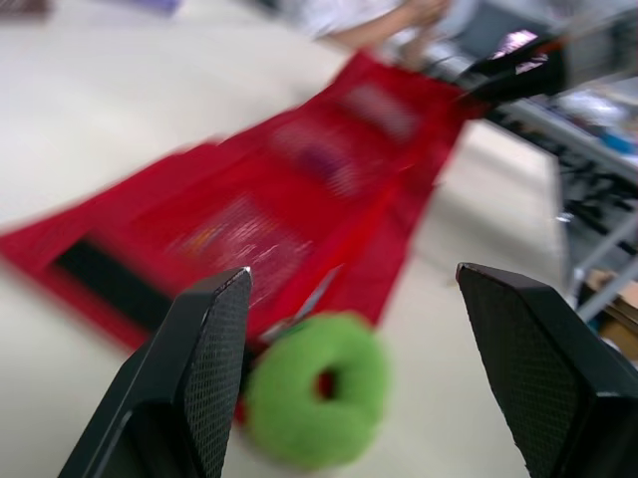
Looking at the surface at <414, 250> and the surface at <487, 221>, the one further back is the surface at <487, 221>.
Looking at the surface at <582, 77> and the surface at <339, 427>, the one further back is the surface at <582, 77>.
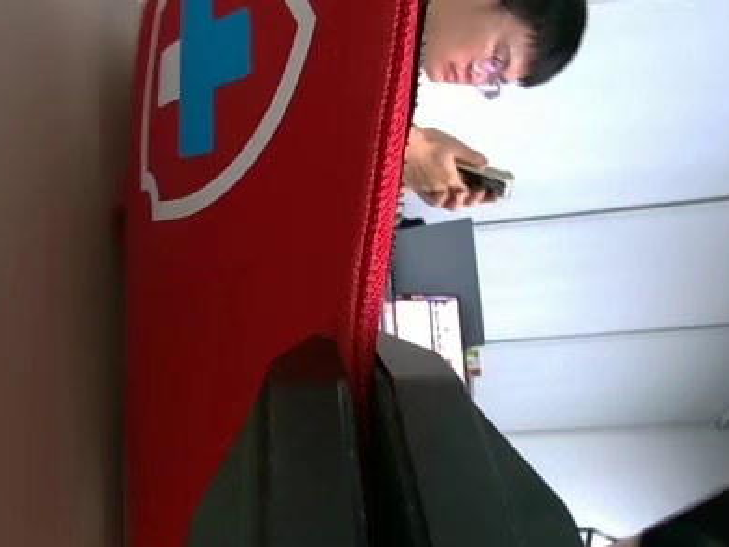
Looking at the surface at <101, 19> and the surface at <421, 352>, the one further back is the surface at <101, 19>.
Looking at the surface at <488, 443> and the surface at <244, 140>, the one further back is the surface at <244, 140>.
